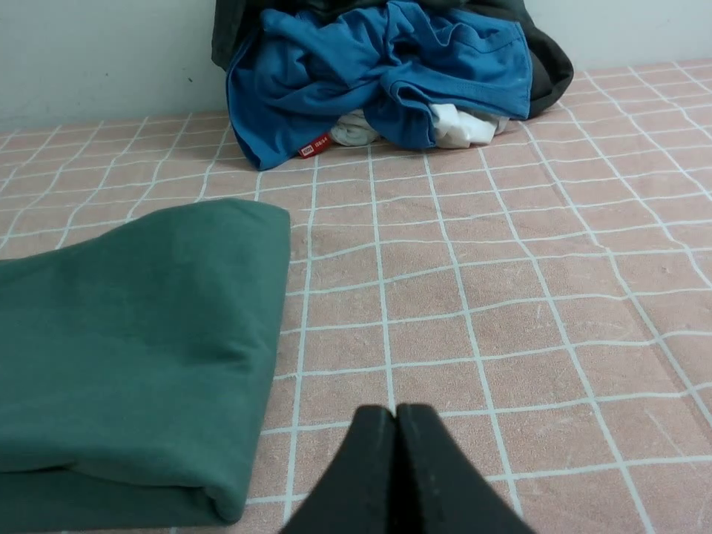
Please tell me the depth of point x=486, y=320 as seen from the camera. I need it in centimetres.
About 38.2 centimetres.
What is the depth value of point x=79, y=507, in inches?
About 11.0 inches.
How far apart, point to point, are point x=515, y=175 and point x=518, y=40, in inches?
About 5.5 inches.
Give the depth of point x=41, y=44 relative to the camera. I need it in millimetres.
About 730 millimetres.
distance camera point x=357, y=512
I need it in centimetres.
About 8.0 centimetres.
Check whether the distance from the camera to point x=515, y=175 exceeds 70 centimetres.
No.
